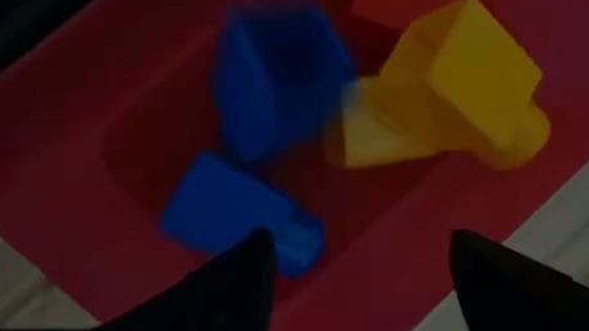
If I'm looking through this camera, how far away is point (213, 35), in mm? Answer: 167 mm.
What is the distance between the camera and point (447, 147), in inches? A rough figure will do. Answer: 5 in.
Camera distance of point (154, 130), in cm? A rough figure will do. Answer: 17 cm.
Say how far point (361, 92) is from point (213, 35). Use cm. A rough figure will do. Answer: 7 cm.
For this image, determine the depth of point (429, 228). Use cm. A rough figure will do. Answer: 16 cm.
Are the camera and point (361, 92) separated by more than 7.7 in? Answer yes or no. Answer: No.
